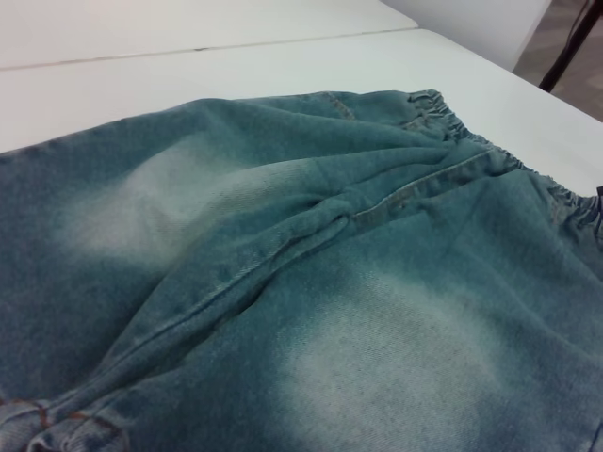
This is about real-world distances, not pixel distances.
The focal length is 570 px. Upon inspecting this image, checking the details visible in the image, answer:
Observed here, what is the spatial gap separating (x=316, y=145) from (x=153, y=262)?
0.19 meters

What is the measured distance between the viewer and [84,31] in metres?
0.51

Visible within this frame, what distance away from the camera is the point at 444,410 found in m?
0.28

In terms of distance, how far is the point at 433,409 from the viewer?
280mm

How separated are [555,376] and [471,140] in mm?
230

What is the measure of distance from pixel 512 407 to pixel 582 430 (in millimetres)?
40

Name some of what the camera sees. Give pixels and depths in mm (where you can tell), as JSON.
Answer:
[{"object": "dark stand", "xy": [571, 51]}, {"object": "shorts", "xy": [284, 283], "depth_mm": 293}, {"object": "waist", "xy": [444, 114], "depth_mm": 549}]

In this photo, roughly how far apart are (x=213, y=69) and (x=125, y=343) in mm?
358

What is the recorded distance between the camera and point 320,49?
0.66 metres

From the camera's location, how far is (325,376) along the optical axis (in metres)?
0.28

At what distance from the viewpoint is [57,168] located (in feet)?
1.11

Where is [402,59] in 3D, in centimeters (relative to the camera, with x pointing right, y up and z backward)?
(13.5, 21.4, -73.0)

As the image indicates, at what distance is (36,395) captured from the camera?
22.8cm

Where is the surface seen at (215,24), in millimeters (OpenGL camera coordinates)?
(-87, 222, -624)

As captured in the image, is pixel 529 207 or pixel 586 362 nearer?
pixel 586 362

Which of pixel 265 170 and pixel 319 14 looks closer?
pixel 265 170

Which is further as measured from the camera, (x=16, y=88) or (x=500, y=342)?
(x=16, y=88)

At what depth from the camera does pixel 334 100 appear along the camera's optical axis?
1.686 feet
